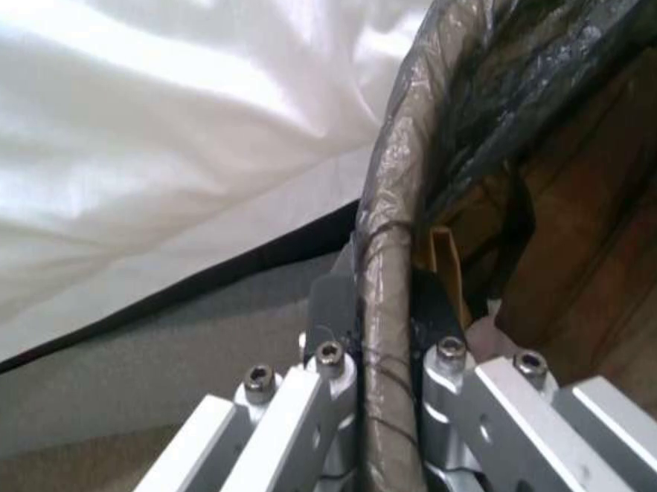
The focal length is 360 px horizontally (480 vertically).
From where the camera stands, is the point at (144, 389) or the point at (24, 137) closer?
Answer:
the point at (24, 137)
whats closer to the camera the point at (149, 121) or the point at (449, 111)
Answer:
the point at (449, 111)
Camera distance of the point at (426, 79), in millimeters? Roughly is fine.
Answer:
around 116 mm
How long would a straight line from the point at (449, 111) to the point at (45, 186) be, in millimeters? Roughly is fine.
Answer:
around 269 mm
